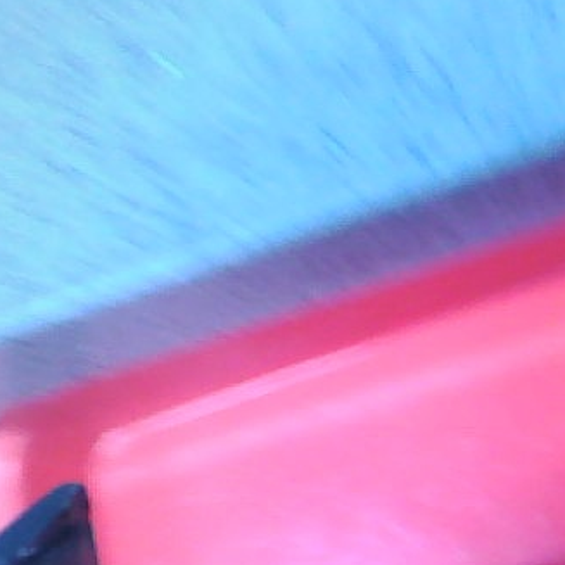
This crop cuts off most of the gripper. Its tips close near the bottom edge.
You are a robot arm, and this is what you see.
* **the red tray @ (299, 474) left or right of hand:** Left.
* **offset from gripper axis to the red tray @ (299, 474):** Left by 1.8 cm, down by 6.8 cm.
